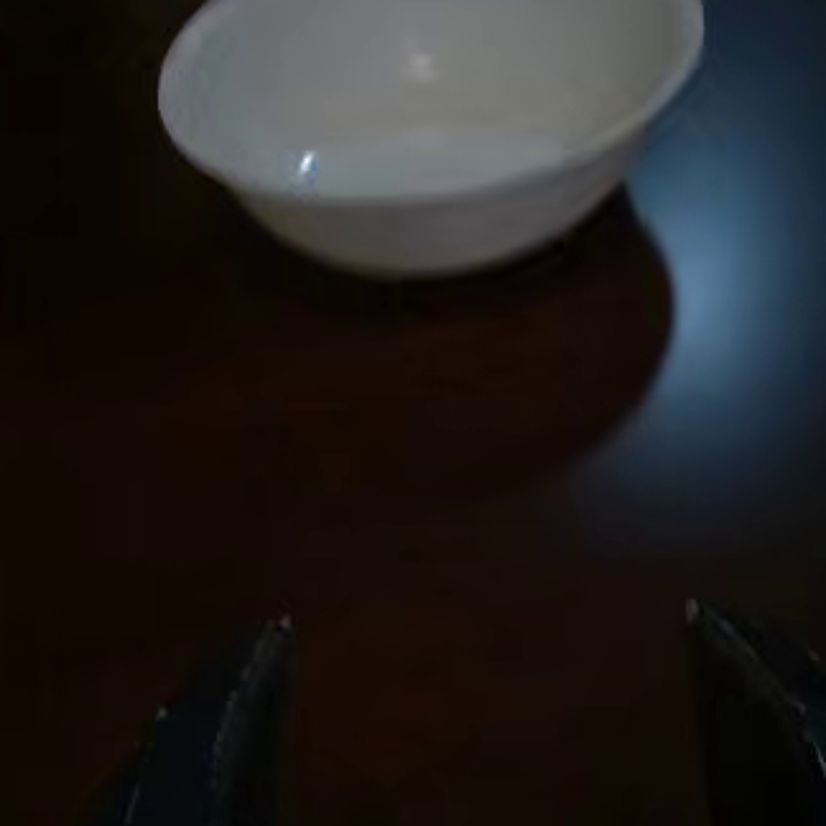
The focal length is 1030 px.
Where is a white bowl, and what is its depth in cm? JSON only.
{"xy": [442, 80], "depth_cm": 34.1}
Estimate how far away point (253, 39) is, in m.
0.327
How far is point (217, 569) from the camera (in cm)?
24.9
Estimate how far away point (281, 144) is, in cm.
33.1
